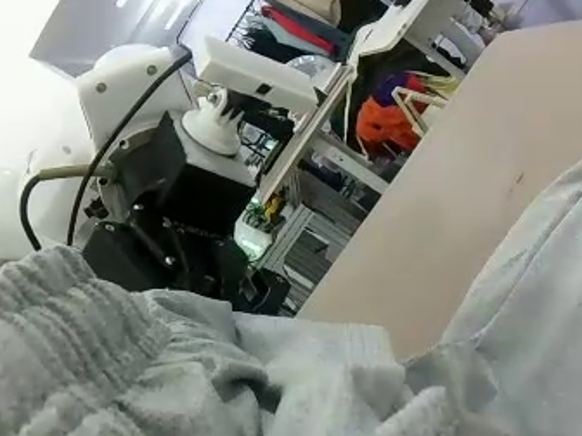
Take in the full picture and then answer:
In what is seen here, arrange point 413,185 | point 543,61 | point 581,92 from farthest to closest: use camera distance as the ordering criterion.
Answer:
point 413,185 > point 543,61 > point 581,92

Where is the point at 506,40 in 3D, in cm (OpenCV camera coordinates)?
(24.4, -20.5, 67.1)

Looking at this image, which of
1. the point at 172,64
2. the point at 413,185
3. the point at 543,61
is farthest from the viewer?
the point at 413,185

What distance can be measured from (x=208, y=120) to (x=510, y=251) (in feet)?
0.640

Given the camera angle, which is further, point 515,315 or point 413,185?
point 413,185

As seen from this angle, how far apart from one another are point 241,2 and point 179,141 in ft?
18.752

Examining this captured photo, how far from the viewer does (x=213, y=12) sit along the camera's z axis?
5.740 metres

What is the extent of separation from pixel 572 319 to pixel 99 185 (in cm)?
30.4

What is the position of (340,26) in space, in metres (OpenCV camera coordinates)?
(0.318, -1.207, 3.851)

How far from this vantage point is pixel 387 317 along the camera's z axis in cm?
52.3

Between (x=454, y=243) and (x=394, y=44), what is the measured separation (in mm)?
1212

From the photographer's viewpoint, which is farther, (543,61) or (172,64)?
(543,61)

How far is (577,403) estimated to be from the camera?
255 millimetres

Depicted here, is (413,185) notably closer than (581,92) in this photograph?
No

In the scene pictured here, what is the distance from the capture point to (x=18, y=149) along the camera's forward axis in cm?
383.2

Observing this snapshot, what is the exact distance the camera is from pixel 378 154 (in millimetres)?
3447

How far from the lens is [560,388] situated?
0.272m

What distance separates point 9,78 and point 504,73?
12.509 ft

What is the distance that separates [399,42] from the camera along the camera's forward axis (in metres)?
1.656

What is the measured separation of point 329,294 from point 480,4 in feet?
11.915

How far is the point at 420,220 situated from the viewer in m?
0.595

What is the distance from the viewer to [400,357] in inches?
17.96

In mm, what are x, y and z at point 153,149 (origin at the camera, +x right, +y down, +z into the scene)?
(-84, -43, 381)
